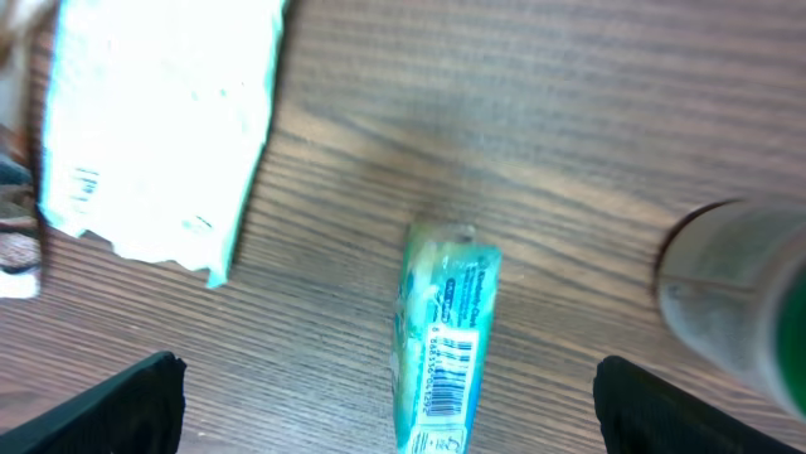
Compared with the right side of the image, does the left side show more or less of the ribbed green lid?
less
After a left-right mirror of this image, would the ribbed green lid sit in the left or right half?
left
